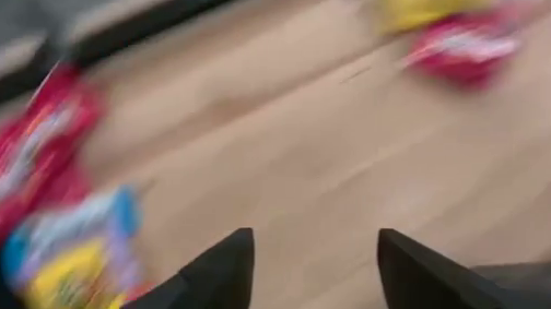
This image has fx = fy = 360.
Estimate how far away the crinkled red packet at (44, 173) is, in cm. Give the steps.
True size ≈ 7.6 cm
Opposite edges: (0, 128), (72, 202)
Size in the image = √((72 − 0)² + (202 − 128)²) = 103 px
Depth = focal length × true size ÷ size in the image = 360 × 7.6 ÷ 103 = 26.6 cm
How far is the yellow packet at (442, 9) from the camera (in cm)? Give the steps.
True size ≈ 8.3 cm
Opposite edges: (383, 9), (479, 9)
Size in the image = 479 − 383 = 96 px
Depth = focal length × true size ÷ size in the image = 360 × 8.3 ÷ 96 = 31.1 cm
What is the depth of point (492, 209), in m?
0.295
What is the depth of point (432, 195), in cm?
29.4
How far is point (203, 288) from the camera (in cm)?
6.7
